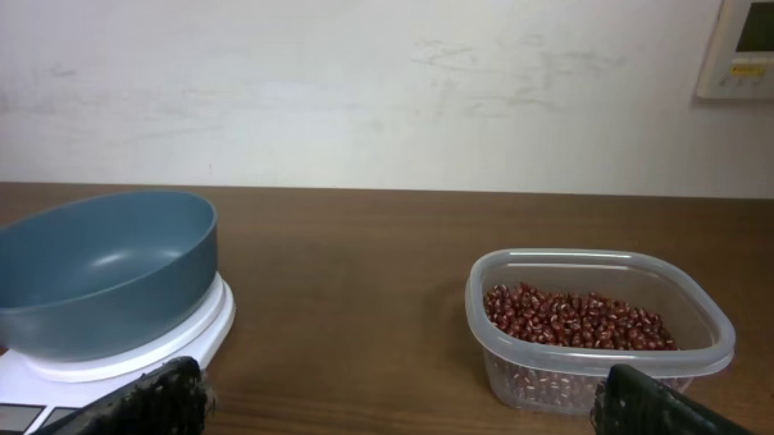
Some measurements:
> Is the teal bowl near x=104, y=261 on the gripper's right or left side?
left
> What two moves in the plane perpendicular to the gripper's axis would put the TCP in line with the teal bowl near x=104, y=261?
0.27 m to the left / 0.11 m down
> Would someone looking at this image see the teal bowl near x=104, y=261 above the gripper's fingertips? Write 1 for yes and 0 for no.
1
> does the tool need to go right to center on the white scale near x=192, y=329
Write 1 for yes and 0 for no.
0
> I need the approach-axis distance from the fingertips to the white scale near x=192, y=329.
around 0.18 m
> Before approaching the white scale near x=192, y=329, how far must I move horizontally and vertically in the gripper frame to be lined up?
0.16 m to the left / 0.13 m down
